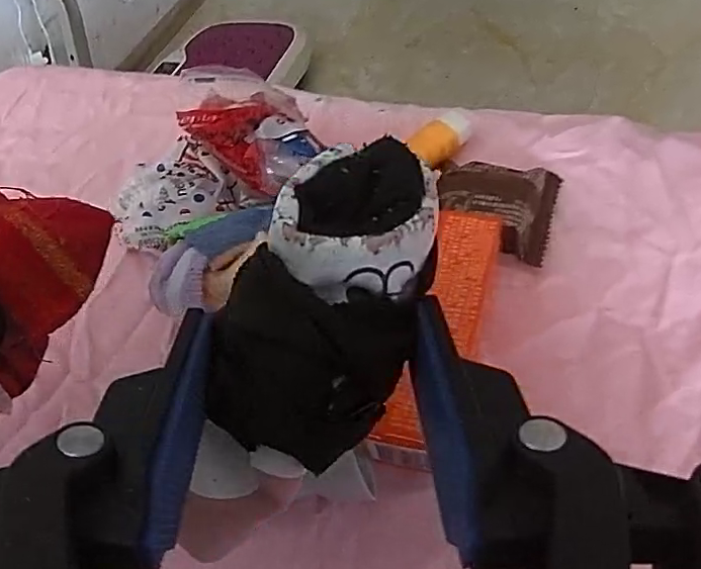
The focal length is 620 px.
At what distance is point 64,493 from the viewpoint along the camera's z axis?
0.071 m

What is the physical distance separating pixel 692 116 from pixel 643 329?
4.803 feet

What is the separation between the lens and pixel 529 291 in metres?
0.225

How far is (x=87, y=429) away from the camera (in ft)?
0.270

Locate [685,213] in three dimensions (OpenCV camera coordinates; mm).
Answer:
(138, -23, 229)

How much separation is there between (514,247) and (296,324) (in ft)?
0.455

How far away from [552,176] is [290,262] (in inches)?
6.83

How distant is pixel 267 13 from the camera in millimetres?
1914

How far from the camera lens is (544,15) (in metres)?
1.728

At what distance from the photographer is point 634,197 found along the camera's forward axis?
0.240 meters

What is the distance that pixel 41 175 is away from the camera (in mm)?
297

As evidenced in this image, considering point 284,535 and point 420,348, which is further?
point 284,535

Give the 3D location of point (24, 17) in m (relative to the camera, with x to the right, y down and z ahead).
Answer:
(-0.779, -0.612, 1.231)

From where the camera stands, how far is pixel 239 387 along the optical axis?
11.5cm

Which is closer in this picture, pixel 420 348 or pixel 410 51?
pixel 420 348

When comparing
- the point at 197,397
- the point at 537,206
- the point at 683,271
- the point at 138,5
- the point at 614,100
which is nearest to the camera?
the point at 197,397

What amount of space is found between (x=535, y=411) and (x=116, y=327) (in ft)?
0.526

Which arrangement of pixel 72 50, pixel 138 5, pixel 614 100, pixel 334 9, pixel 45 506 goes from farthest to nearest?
pixel 334 9, pixel 138 5, pixel 614 100, pixel 72 50, pixel 45 506

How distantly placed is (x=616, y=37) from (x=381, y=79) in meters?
0.733

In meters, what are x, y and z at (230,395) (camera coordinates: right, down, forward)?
(-0.022, 0.022, 0.116)

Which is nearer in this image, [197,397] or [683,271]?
[197,397]

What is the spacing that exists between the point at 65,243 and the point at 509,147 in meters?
0.194

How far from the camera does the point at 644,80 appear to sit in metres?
1.485
